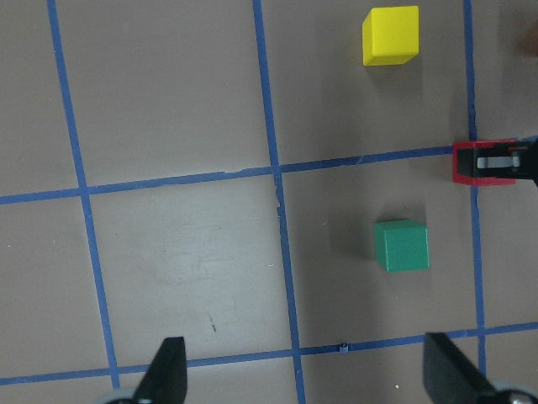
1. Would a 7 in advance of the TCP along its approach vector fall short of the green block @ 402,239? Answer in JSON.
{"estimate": true}
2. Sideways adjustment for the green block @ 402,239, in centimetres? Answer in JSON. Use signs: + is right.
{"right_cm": 13.5}
